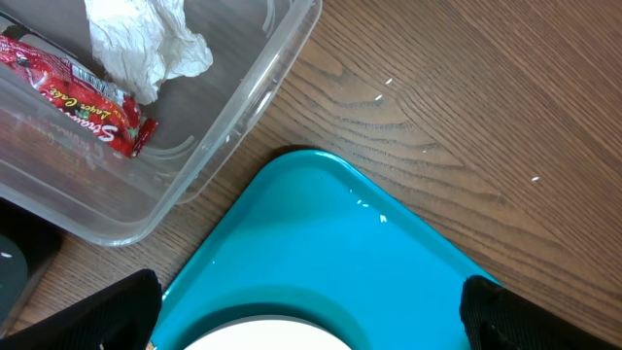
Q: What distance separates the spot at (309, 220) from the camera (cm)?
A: 25.4 cm
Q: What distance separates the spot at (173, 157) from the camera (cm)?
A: 22.9 cm
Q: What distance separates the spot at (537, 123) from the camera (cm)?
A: 27.1 cm
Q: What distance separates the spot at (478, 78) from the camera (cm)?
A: 25.7 cm
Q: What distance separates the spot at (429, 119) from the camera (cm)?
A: 25.7 cm
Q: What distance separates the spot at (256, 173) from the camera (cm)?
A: 24.3 cm
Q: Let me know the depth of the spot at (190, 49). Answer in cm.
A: 18.5 cm
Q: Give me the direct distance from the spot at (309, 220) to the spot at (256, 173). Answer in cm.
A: 5.6 cm
